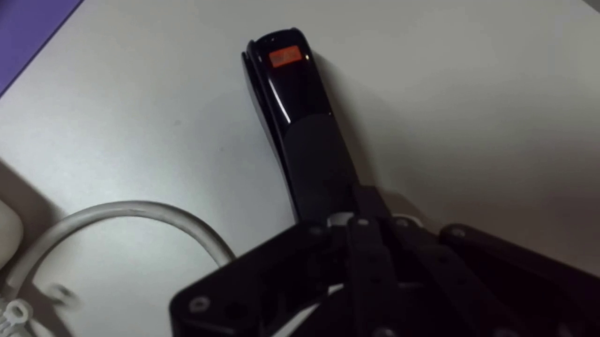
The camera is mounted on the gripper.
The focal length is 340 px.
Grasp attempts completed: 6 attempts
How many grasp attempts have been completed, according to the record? According to the record, 6 grasp attempts have been completed.
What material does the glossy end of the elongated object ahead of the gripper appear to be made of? Shiny plastic
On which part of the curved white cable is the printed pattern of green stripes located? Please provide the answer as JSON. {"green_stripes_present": false, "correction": "The curved cable is plain and pale, with no green stripes visible."}
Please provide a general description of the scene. A dark robotic gripper reaches in from the bottom of the view toward an elongated black object with a glossy end bearing an orange-red patch. The object rests on a pale, plain surface, and a light-coloured cable or tube curves across the lower left. A purple area is visible in the upper left corner.
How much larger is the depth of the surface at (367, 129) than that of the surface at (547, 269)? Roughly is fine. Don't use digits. twelve centimetres
